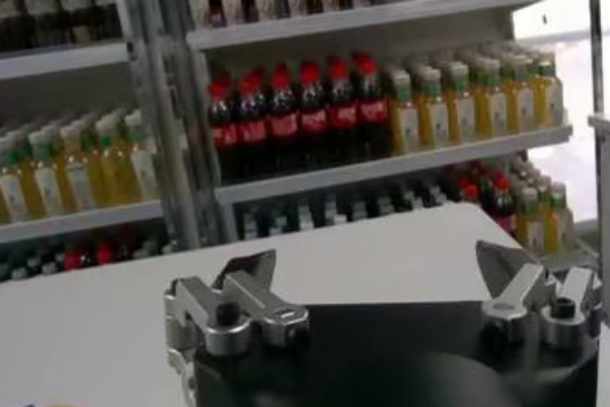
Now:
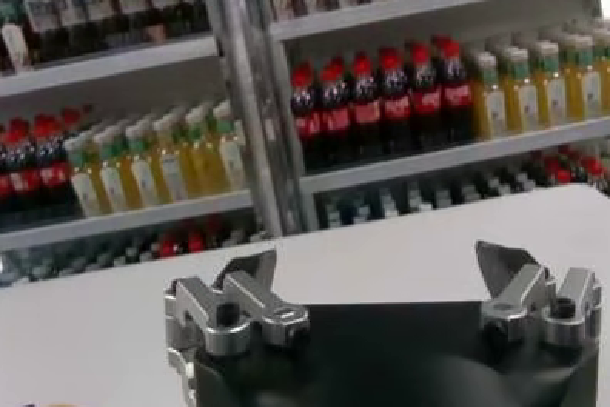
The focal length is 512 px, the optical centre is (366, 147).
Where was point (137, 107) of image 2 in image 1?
[43, 111]
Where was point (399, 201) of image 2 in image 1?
[316, 212]
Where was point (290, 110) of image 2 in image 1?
[207, 120]
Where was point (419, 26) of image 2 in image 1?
[338, 43]
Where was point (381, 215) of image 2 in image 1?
[296, 226]
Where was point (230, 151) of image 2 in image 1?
[142, 160]
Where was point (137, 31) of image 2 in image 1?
[45, 33]
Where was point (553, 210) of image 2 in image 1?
[441, 226]
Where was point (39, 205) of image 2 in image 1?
out of view
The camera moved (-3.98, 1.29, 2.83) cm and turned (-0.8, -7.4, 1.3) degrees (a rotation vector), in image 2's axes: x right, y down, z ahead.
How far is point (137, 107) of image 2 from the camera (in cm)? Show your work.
Match in image 1: (43, 111)
Lens distortion: small
With the camera's turn undone = (43, 111) rotated by (0.8, 7.4, -1.3) degrees = (128, 113)
Parallax in x = 128 - 137 = -9 px, too small to triangulate
Depth by eye ~ 148.7 cm
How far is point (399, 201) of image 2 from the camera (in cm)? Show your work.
Match in image 1: (316, 212)
Lens distortion: small
With the camera's turn undone = (316, 212) rotated by (0.8, 7.4, -1.3) degrees = (384, 205)
Parallax in x = 384 - 399 = -15 px
Pixels from centre = 384 - 366 = 18 px
Depth = (focal length * move right - pixels from centre * move ahead) / parallax = (512 * (-3.98) - 18 * 2.83) / (-15) = (-2037.76 - 50.94) / (-15) = -2088.7 / (-15) = 139.2 cm
